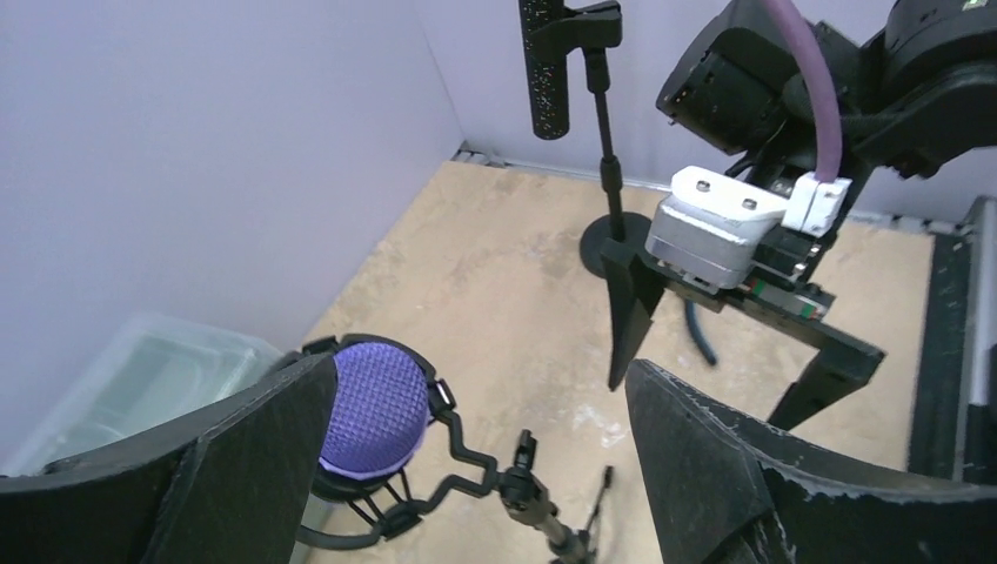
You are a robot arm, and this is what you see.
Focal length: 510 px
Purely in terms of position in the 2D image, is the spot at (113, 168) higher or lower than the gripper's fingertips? Higher
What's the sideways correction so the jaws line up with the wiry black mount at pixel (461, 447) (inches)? Left: 0.6 in
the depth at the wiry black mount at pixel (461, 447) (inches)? 9.8 in
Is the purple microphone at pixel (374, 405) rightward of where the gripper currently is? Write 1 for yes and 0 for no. 0
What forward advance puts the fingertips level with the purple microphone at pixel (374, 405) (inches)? 0.3 in
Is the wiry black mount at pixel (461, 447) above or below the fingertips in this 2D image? Below
